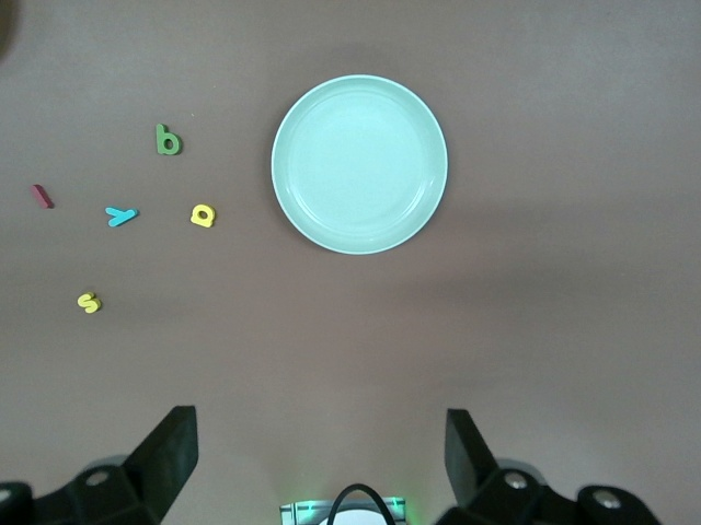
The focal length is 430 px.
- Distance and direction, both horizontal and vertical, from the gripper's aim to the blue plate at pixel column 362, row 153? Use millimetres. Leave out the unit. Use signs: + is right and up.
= [24, 149]
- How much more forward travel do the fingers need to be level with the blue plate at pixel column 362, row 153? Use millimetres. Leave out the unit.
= 346
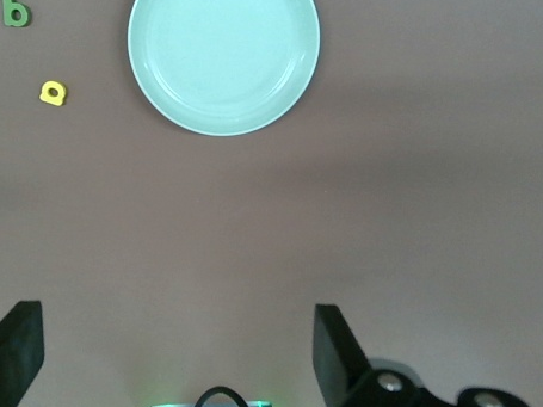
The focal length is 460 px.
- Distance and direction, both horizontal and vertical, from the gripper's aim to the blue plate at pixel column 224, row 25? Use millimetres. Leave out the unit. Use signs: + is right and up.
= [27, 149]
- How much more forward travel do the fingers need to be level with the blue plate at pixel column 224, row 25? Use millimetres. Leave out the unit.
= 346
